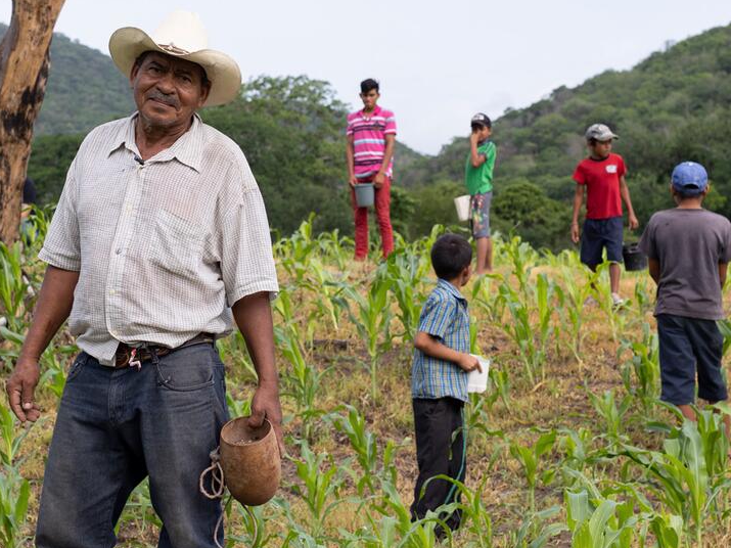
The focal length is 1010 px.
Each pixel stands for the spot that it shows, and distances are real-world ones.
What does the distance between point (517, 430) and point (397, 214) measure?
102 feet

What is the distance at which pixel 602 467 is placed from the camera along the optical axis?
5.09 m

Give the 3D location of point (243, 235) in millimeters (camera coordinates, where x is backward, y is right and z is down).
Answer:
(-2554, -309, -97)

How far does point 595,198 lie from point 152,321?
5.44 m

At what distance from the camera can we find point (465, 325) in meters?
3.98

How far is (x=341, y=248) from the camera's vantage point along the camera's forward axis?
9.19m

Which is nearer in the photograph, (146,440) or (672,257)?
(146,440)

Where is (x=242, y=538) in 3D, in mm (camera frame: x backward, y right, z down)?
(-3574, -437, 941)

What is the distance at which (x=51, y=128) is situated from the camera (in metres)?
73.5

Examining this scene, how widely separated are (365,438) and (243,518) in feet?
2.59

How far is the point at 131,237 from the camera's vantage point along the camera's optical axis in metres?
2.46

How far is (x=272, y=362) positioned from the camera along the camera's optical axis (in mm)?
2544

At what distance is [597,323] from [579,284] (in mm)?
1287

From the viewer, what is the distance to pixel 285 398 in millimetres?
5996

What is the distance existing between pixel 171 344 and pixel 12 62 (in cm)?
403

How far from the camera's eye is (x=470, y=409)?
5.25m

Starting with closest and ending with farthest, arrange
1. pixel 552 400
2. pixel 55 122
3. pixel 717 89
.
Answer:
pixel 552 400, pixel 717 89, pixel 55 122

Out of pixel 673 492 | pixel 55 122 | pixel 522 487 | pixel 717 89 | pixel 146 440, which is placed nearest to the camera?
pixel 146 440

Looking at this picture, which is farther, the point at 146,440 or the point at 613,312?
the point at 613,312

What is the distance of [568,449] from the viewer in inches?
174

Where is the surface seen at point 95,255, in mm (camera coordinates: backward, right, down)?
(-2488, -675, -47)

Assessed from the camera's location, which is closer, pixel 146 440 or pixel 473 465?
pixel 146 440

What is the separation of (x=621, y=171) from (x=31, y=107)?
13.4 feet
